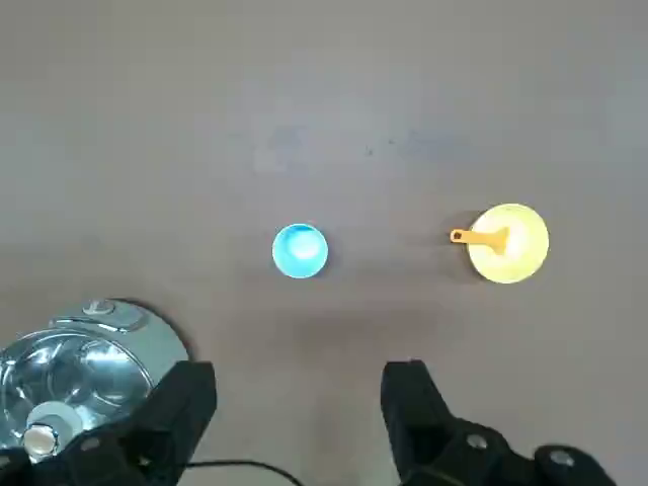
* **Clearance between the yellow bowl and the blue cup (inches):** 8.5
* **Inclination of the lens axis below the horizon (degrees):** 82
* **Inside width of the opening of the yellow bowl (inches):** 4.2
